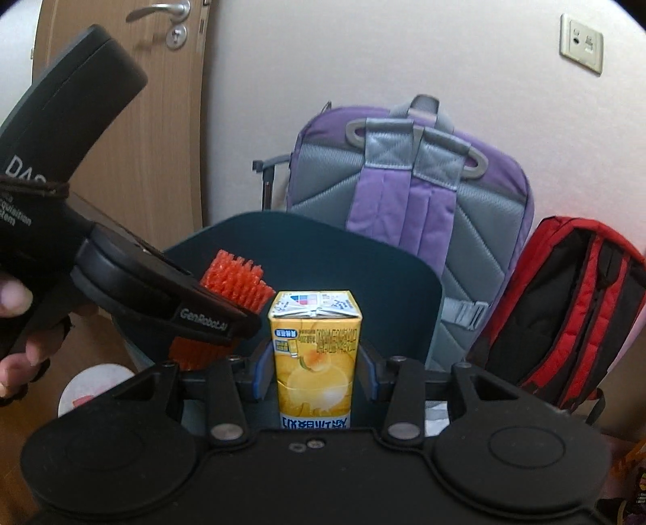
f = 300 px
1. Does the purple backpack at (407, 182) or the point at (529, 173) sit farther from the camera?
the point at (529, 173)
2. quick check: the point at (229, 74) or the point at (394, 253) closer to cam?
the point at (394, 253)
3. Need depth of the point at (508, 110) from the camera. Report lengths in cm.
35.8 cm
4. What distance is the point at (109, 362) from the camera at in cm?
85.6 cm
